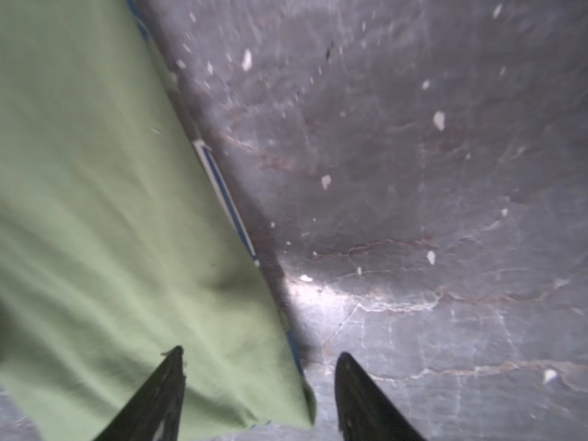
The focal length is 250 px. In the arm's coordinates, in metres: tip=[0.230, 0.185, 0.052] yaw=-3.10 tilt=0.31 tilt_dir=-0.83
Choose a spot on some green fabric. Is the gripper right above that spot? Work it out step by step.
Green fabric: at (83, 262)
Going straight down, the gripper lands at: (275, 297)
Gap right in the image: about -0.098 m
Gap up in the image: about 0.019 m
Image right, in the arm's axes = (cos(yaw), sin(yaw)) = (cos(-3.10), sin(-3.10)) = (-0.999, -0.042)
Image up, in the arm's axes = (-sin(yaw), cos(yaw)) = (0.042, -0.999)
Move = gap right * image right + gap up * image up = -0.098 * (-0.999, -0.042) + 0.019 * (0.042, -0.999) = (0.099, -0.015) m
New position = tip + move = (0.230, 0.185) + (0.099, -0.015) = (0.329, 0.170) m
Length of the move = sqrt(0.099^2 + (-0.015)^2) = 0.100 m
Lined up (within 0.02 m)? 0.100 >= 0.02, so no
